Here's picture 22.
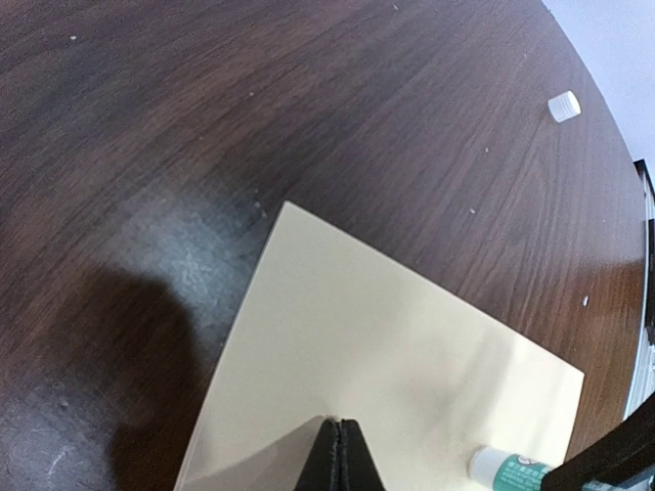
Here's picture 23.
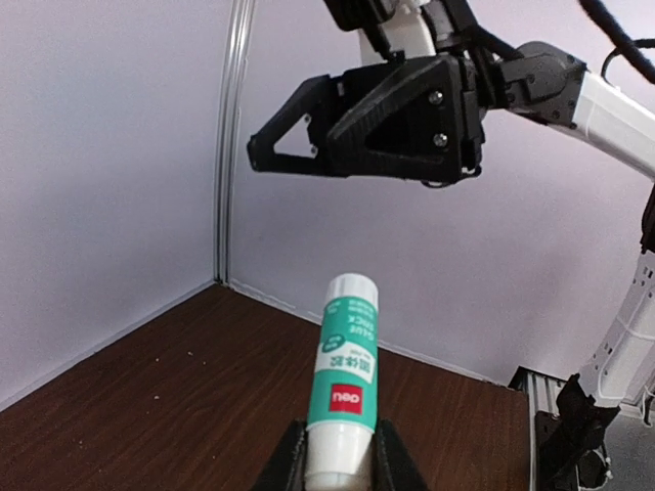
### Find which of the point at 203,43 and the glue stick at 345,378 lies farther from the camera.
The point at 203,43.

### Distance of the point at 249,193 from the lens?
~734 mm.

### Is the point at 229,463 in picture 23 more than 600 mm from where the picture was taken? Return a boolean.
False

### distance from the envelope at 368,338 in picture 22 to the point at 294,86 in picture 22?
~89 mm.

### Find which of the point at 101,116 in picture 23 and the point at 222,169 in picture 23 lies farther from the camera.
The point at 222,169 in picture 23.

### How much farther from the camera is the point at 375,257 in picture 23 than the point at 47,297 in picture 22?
590 mm.

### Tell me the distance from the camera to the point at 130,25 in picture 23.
~402 mm.

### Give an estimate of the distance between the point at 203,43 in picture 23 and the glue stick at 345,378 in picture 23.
~701 mm.

